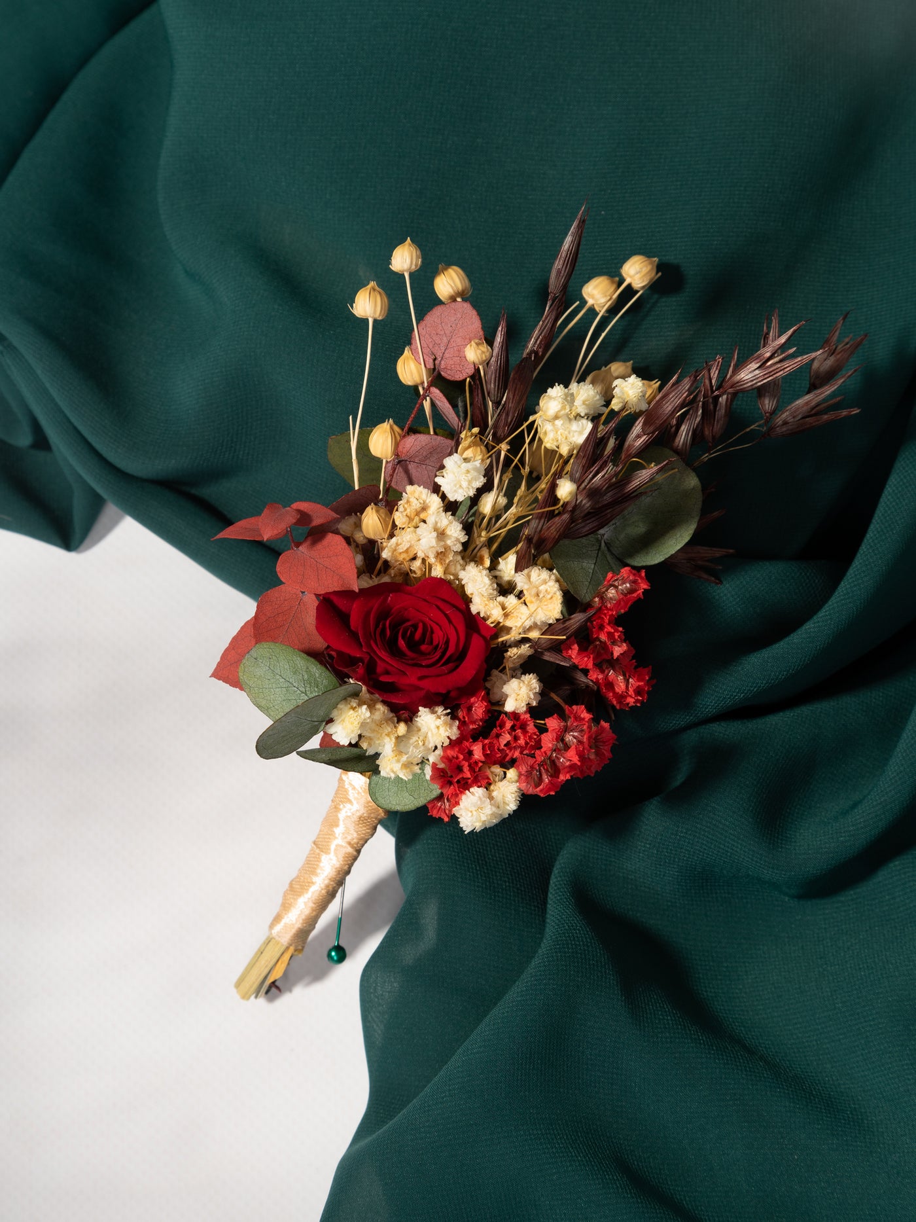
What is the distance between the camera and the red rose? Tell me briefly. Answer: 25.7 cm or so.
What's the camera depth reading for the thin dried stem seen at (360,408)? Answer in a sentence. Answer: It's 26.9 cm away.
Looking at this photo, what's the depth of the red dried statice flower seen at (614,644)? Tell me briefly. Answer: 27.5 cm or so.
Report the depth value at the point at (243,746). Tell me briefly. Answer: Depth: 39.0 cm.
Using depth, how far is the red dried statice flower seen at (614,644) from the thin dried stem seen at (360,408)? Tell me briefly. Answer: Roughly 7.5 cm.
